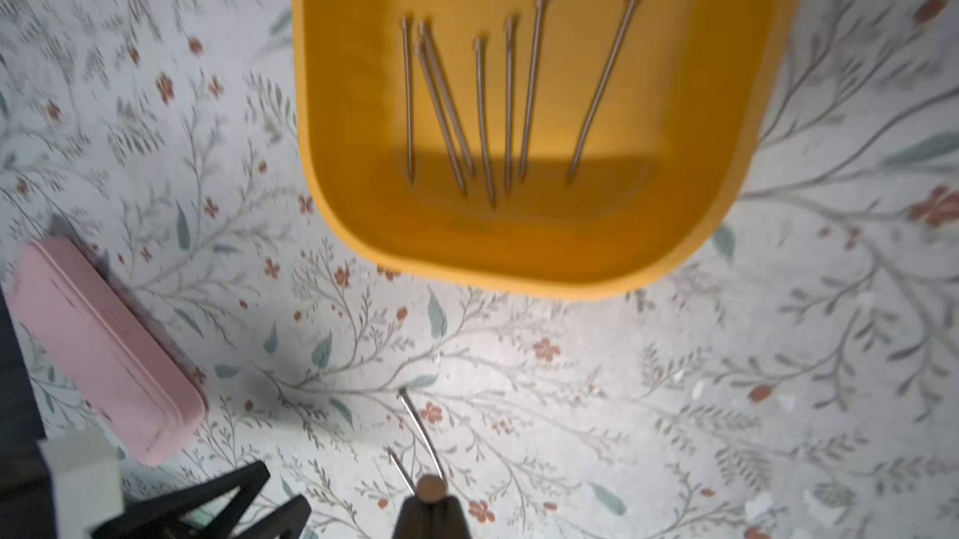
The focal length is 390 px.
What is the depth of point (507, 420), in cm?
24.1
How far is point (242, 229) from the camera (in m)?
0.27
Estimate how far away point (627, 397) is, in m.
0.21
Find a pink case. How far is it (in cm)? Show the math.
Location: (64, 302)
Opposite edges: (21, 255), (183, 444)
Apparent size = √((183 − 21)² + (444 − 255)²) = 249 px
True size ≈ 20.0 cm
Distance = focal length × true size / apparent size = 390 × 20.0 / 249 = 31.3 cm
